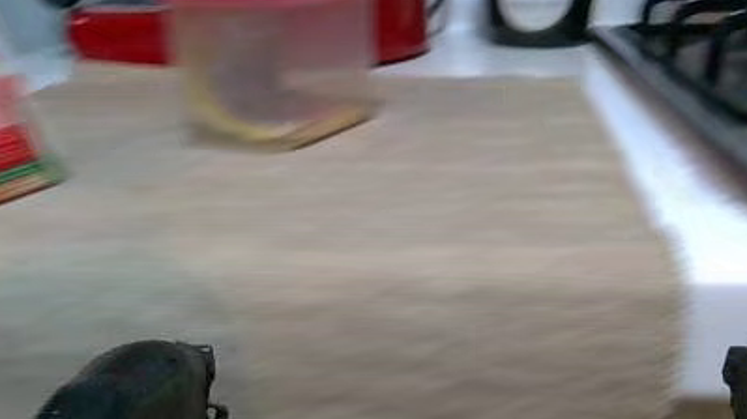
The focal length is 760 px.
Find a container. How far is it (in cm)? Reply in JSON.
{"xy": [272, 45], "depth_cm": 28.6}
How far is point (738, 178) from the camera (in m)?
0.251
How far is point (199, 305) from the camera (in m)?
0.191
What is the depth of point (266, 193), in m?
0.244
